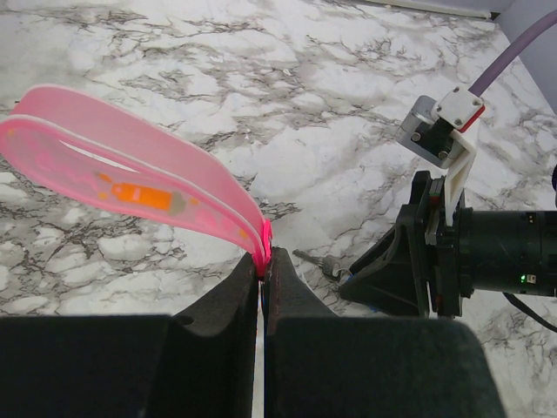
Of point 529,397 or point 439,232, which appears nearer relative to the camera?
point 439,232

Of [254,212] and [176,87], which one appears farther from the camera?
[176,87]

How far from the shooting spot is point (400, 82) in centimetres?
48.9

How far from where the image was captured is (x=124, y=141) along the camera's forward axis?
9.0cm

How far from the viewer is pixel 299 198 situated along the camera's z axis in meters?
0.354

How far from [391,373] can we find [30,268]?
29.7 cm

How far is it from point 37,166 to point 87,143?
0.020m

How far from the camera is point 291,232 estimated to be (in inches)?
13.19

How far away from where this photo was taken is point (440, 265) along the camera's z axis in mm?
224

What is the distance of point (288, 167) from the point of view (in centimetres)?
36.5

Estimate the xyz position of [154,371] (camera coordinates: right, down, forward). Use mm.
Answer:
(-11, 14, 30)

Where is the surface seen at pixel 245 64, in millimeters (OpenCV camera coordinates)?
(-43, -176, 403)

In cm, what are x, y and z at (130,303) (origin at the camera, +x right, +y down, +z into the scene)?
(-11.7, 7.0, 26.4)

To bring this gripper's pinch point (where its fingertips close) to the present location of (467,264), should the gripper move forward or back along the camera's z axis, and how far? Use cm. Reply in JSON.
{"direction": "forward", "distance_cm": 7.8}

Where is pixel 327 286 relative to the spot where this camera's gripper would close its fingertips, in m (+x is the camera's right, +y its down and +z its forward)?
(0.051, 0.051, 0.176)

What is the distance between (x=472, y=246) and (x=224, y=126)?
0.256 m

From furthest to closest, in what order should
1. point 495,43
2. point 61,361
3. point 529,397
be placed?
1. point 495,43
2. point 529,397
3. point 61,361

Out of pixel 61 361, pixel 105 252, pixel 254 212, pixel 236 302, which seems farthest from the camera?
pixel 105 252

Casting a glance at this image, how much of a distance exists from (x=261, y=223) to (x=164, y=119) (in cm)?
25.6

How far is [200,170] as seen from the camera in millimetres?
104

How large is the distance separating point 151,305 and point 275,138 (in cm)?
21.1

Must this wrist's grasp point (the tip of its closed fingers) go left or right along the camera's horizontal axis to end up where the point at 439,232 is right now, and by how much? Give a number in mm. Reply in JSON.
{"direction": "right", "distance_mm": 107}

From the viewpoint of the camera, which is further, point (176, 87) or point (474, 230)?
point (176, 87)

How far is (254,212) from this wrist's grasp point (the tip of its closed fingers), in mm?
32

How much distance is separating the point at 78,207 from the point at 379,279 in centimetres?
25.2

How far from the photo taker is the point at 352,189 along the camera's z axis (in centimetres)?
38.2

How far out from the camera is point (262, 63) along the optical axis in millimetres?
413
